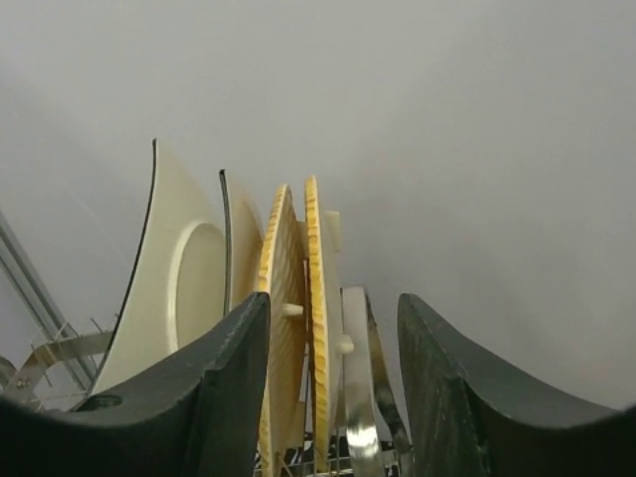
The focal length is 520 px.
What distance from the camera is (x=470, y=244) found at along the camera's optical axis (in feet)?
1.875

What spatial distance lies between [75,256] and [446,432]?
2.696 ft

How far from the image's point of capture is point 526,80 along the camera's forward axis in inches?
18.29

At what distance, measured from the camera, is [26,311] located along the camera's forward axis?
869mm

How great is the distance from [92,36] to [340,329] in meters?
0.455

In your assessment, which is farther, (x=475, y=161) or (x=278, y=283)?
(x=475, y=161)

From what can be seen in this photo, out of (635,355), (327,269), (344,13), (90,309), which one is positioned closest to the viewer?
(327,269)

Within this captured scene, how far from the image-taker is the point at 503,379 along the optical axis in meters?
0.084

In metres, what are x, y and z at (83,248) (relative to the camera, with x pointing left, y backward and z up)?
(0.350, -0.791, -0.015)

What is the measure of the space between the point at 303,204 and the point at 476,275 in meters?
0.215

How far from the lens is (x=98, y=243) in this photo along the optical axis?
77.2 centimetres

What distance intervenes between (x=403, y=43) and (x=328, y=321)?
11.81 inches

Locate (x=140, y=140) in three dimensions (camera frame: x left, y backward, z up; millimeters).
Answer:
(216, -644, 120)

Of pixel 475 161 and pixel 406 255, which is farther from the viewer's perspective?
pixel 406 255

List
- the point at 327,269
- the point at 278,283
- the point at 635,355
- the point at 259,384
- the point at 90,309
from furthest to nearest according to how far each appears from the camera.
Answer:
1. the point at 90,309
2. the point at 635,355
3. the point at 327,269
4. the point at 278,283
5. the point at 259,384

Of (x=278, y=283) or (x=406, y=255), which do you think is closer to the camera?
(x=278, y=283)

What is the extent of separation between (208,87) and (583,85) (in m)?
0.377

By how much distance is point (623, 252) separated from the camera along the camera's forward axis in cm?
51.8

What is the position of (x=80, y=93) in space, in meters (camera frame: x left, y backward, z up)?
(0.285, -0.636, 0.174)

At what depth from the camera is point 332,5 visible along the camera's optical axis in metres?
0.487

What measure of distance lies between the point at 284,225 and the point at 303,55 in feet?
0.793

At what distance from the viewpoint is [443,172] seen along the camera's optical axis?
537 mm

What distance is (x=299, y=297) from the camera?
34.5 cm
